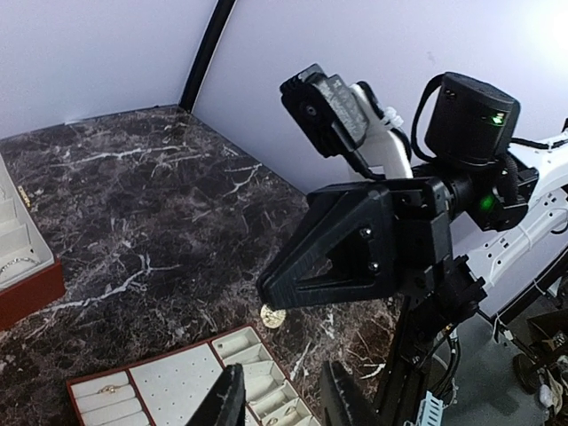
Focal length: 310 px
Looking at this photo, what's the depth of pixel (440, 169)?
8.3in

Tell me the distance from the viewpoint to pixel (286, 403).
10.9in

Tell me: pixel (365, 118) or pixel (76, 304), which is nearer the camera?
Pixel (365, 118)

depth from camera for pixel (212, 262)
16.1in

Where along the depth axis is pixel (200, 264), counting from the camera?
15.6in

Checking: how far is pixel (331, 226) from my camera right now?
6.2in

Quick check: how far is pixel (76, 304) from pixel (365, 118)?
12.8in

